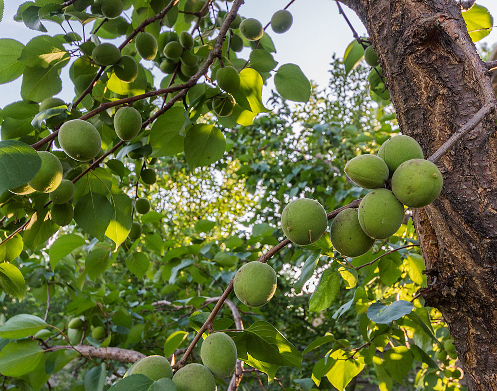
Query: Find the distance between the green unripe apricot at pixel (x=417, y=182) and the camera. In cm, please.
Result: 34.7 cm.
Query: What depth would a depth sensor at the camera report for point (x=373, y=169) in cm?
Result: 37.1 cm.
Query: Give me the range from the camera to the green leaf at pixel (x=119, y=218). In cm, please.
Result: 59.2 cm.
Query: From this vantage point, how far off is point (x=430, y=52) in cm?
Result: 45.8 cm.
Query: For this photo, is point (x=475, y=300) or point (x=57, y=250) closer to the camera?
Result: Point (x=475, y=300).
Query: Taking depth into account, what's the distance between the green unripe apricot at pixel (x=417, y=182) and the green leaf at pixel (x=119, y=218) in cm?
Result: 36.9 cm.
